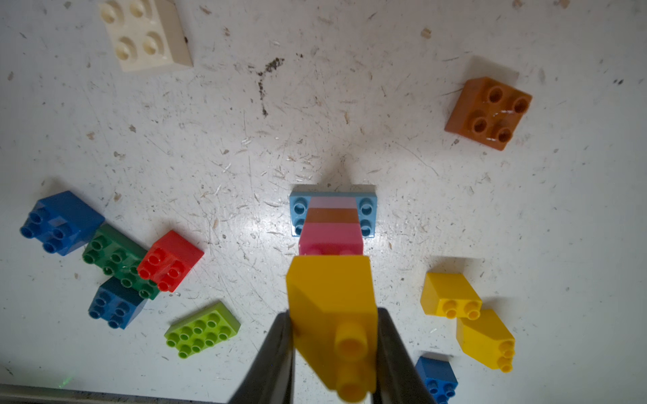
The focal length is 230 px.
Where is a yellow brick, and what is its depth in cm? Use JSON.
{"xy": [450, 299], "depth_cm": 17.0}
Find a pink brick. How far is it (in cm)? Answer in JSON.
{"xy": [333, 202], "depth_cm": 15.9}
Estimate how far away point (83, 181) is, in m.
0.172
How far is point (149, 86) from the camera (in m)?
0.150
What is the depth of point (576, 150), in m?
0.164
